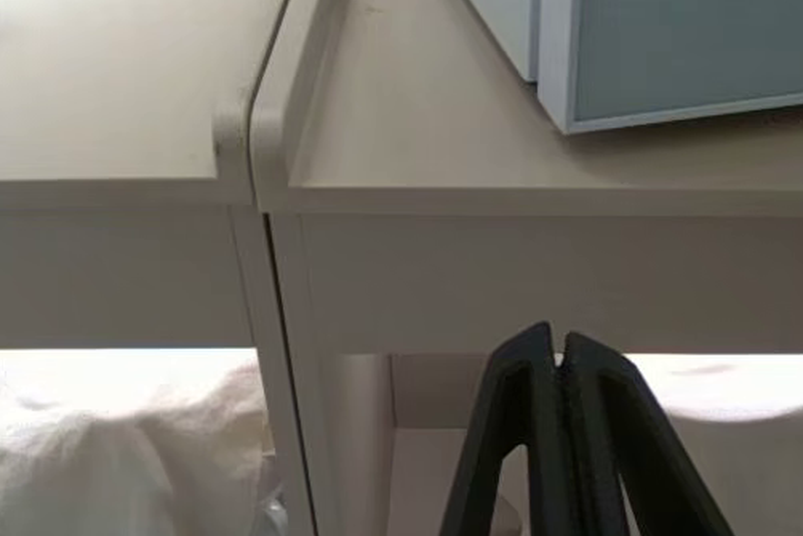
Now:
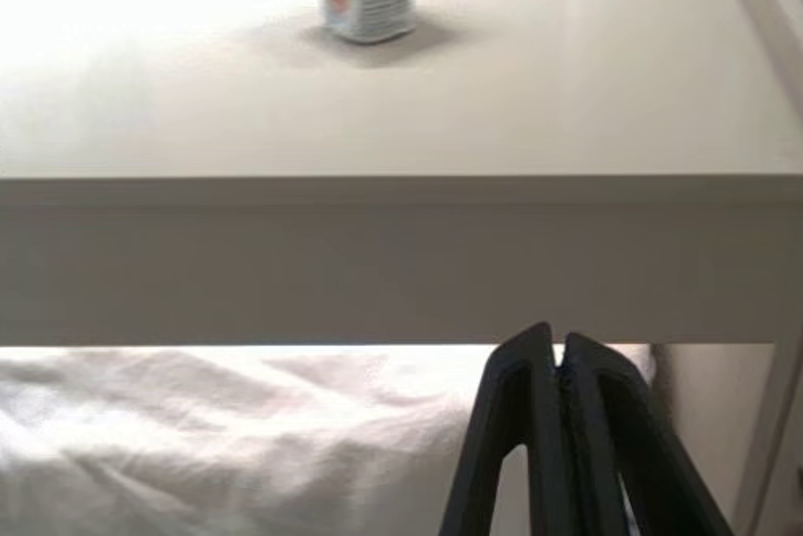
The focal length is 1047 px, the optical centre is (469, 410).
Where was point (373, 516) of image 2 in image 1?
[6, 519]
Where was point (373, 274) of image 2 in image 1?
out of view
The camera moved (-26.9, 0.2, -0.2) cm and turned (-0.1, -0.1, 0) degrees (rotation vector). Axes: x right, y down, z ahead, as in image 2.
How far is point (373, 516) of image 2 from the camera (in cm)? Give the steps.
Same point in image 1: (6, 519)
Lens distortion: small
Without the rotation = (6, 519) rotated by (0.1, 0.1, 0) degrees = (8, 517)
Disparity in x = 8 - 373 = -365 px
Pixels from centre = 8 - 469 = -461 px
Depth = (focal length * move right - pixels from centre * move ahead) / disparity = (1047 * (-26.9) - (-461) * (-0.2)) / (-365) = (-28164.3 - 92.2) / (-365) = -28256.5 / (-365) = 77.4 cm
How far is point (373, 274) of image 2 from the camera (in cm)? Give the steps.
Same point in image 1: out of view, so can't triangulate
Depth by eye ~ 49.8 cm
